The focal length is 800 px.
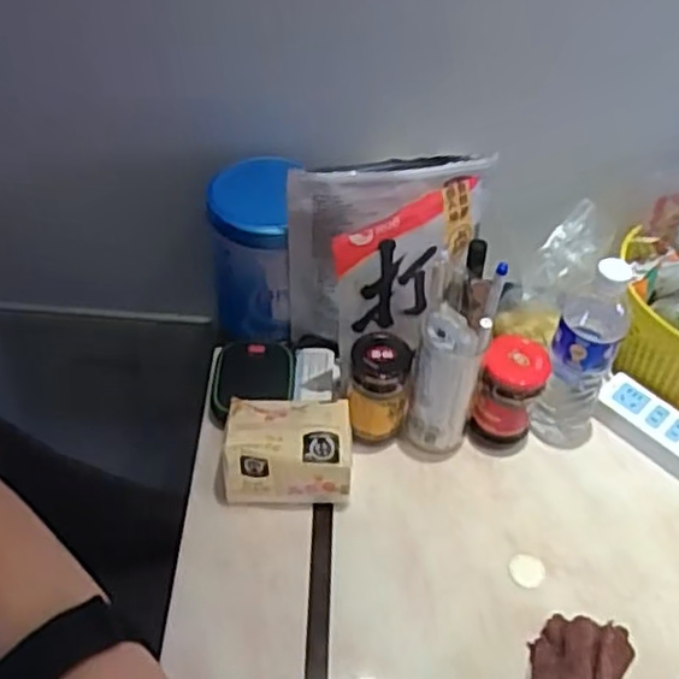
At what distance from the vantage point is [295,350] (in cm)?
94.2

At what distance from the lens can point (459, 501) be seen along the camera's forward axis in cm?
84.7

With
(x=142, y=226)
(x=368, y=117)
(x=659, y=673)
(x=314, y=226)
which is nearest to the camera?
(x=659, y=673)

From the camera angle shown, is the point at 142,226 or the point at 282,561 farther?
the point at 142,226

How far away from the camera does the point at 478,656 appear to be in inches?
28.53

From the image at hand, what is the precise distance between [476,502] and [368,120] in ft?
1.537

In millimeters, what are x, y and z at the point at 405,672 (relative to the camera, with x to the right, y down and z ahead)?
(58, 291, 709)

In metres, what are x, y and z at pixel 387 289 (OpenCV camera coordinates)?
(0.049, -0.051, 0.814)

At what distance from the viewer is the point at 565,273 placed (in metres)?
0.928

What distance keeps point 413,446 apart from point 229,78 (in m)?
0.447

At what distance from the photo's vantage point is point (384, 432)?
868 mm

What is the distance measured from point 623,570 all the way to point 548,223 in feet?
1.363

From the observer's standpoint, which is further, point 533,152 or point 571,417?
point 533,152

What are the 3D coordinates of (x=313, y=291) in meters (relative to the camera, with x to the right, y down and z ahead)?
(-0.029, -0.054, 0.911)

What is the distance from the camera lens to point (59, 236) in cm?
106.7

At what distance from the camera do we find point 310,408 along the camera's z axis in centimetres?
81.9

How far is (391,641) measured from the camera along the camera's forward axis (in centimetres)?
72.9

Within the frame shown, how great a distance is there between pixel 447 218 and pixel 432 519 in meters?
0.315

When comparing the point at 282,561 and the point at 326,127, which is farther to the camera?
the point at 326,127

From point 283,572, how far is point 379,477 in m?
0.146

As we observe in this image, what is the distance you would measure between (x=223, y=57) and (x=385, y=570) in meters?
0.543

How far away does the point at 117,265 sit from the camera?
1.111m

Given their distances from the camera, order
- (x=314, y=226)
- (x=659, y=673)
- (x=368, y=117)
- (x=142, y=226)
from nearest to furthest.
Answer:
(x=659, y=673) → (x=314, y=226) → (x=368, y=117) → (x=142, y=226)
